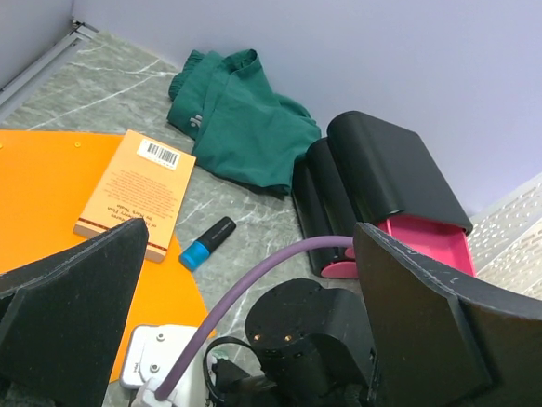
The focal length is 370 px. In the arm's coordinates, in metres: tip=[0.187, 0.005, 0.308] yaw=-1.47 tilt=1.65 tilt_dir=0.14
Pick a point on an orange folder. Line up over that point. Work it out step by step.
Orange folder: at (33, 181)
Where the gripper would land: (98, 395)
Error right in the image ≈ -0.140 m
Error up in the image ≈ 0.205 m
Image right, in the arm's axes = (cos(yaw), sin(yaw)) = (cos(-1.47), sin(-1.47)) = (0.101, -0.995)
Image up, in the arm's axes = (-sin(yaw), cos(yaw)) = (0.995, 0.101)
Move = error right × image right + error up × image up = -0.140 × (0.101, -0.995) + 0.205 × (0.995, 0.101) = (0.190, 0.160) m
New position = tip + move = (0.187, 0.005) + (0.190, 0.160) = (0.377, 0.165) m
Length of the move = √(0.190² + 0.160²) = 0.248 m
Lined up before the move (within 0.02 m)? 0.248 ≥ 0.02, so no
